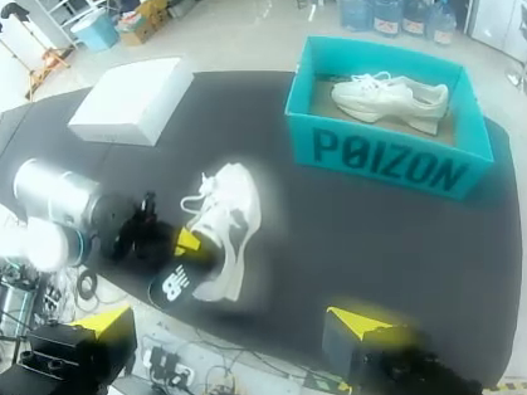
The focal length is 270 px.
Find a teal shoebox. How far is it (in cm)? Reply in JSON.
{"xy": [444, 165], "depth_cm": 35.9}
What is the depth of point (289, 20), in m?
2.003
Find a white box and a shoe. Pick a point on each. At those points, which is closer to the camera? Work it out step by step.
White box: pixel (128, 106), depth ~ 68.3 cm
Shoe: pixel (225, 219), depth ~ 47.4 cm
Compare the depths: 47.4 < 68.3
Closer to the camera: shoe
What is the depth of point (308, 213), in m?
0.520
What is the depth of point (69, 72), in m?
3.161
